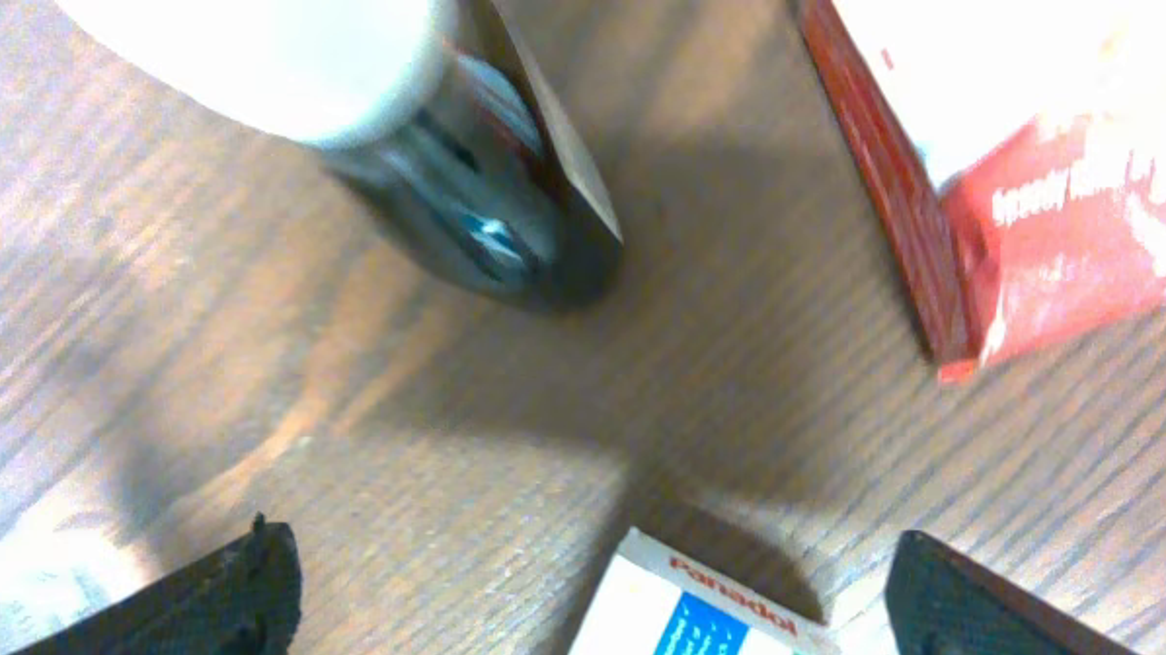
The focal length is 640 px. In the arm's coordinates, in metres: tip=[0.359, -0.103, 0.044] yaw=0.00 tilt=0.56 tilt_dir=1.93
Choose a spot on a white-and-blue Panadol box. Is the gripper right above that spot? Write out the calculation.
White-and-blue Panadol box: at (726, 640)
Going straight down, the gripper lands at: (636, 528)
Offset right in the picture ≈ 0.019 m
Offset up in the picture ≈ -0.018 m
Picture right, in the arm's axes = (cos(yaw), sin(yaw)) = (cos(0.00), sin(0.00)) = (1.000, 0.000)
Picture up, in the arm's axes = (-sin(yaw), cos(yaw)) = (0.000, 1.000)
Move = offset right × picture right + offset up × picture up = 0.019 × (1.000, 0.000) + (-0.018) × (0.000, 1.000) = (0.019, -0.018) m
New position = tip + move = (0.359, -0.103) + (0.019, -0.018) = (0.378, -0.121) m
Distance to move = √(0.019² + (-0.018)²) = 0.026 m
Lined up (within 0.02 m)? 0.026 ≥ 0.02, so no
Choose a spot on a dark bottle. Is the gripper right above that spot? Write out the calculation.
Dark bottle: at (486, 195)
Going straight down, the gripper lands at: (636, 528)
Offset right in the picture ≈ -0.011 m
Offset up in the picture ≈ 0.054 m
Picture right, in the arm's axes = (cos(yaw), sin(yaw)) = (cos(0.00), sin(0.00)) = (1.000, 0.000)
Picture up, in the arm's axes = (-sin(yaw), cos(yaw)) = (0.000, 1.000)
Move = offset right × picture right + offset up × picture up = -0.011 × (1.000, 0.000) + 0.054 × (0.000, 1.000) = (-0.011, 0.054) m
New position = tip + move = (0.359, -0.103) + (-0.011, 0.054) = (0.348, -0.049) m
Distance to move = √((-0.011)² + 0.054²) = 0.055 m
Lined up (within 0.02 m)? 0.055 ≥ 0.02, so no
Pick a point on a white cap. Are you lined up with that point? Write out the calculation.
White cap: at (295, 55)
Going straight down, the gripper lands at: (636, 528)
Offset right in the picture ≈ -0.016 m
Offset up in the picture ≈ 0.056 m
Picture right, in the arm's axes = (cos(yaw), sin(yaw)) = (cos(0.00), sin(0.00)) = (1.000, 0.000)
Picture up, in the arm's axes = (-sin(yaw), cos(yaw)) = (0.000, 1.000)
Move = offset right × picture right + offset up × picture up = -0.016 × (1.000, 0.000) + 0.056 × (0.000, 1.000) = (-0.016, 0.056) m
New position = tip + move = (0.359, -0.103) + (-0.016, 0.056) = (0.343, -0.047) m
Distance to move = √((-0.016)² + 0.056²) = 0.058 m
Lined up (within 0.02 m)? 0.058 ≥ 0.02, so no
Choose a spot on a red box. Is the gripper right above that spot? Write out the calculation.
Red box: at (989, 176)
Going straight down, the gripper lands at: (636, 528)
Offset right in the picture ≈ 0.065 m
Offset up in the picture ≈ 0.065 m
Picture right, in the arm's axes = (cos(yaw), sin(yaw)) = (cos(0.00), sin(0.00)) = (1.000, 0.000)
Picture up, in the arm's axes = (-sin(yaw), cos(yaw)) = (0.000, 1.000)
Move = offset right × picture right + offset up × picture up = 0.065 × (1.000, 0.000) + 0.065 × (0.000, 1.000) = (0.065, 0.065) m
New position = tip + move = (0.359, -0.103) + (0.065, 0.065) = (0.424, -0.038) m
Distance to move = √(0.065² + 0.065²) = 0.092 m
Lined up (within 0.02 m)? 0.092 ≥ 0.02, so no
